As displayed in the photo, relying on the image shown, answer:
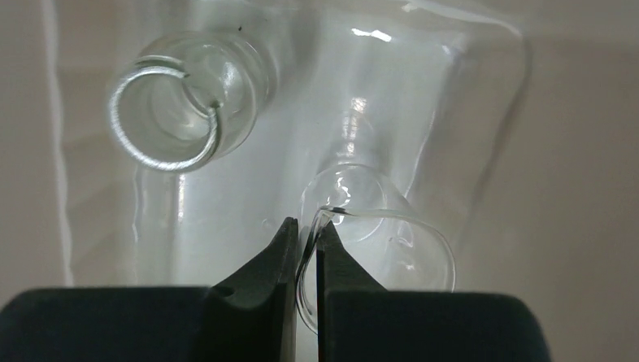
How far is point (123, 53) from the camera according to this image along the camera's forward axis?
0.17 m

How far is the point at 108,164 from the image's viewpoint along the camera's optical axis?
19.0 centimetres

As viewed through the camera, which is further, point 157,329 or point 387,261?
point 387,261

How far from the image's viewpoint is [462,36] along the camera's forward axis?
161 millimetres

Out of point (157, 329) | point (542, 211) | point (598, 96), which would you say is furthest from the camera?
point (542, 211)

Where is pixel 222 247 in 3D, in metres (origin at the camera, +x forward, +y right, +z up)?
(0.213, -0.059, -0.040)

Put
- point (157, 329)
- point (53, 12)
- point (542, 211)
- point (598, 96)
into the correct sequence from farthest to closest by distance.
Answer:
point (542, 211), point (598, 96), point (53, 12), point (157, 329)

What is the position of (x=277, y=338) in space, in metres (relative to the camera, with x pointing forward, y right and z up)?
(0.057, -0.007, -0.026)

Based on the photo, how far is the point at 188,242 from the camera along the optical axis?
8.28 inches

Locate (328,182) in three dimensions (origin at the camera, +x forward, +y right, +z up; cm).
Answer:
(19.6, 0.5, -0.1)

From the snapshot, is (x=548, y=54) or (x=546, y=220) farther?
(x=546, y=220)

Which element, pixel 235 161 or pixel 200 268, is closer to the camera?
pixel 235 161

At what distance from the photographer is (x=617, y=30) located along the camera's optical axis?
170 millimetres

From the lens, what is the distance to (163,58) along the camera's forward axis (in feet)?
0.33

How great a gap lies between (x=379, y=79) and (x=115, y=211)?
16.3cm

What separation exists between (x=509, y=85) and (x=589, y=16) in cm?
4.7

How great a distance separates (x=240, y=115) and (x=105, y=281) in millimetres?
155

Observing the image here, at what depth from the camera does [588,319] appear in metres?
0.24

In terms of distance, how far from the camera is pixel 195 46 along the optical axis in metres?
0.12

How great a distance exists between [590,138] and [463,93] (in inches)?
3.28

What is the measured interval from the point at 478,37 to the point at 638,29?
0.270 ft

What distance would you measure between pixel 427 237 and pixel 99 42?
20.3 cm

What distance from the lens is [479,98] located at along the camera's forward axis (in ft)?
0.59
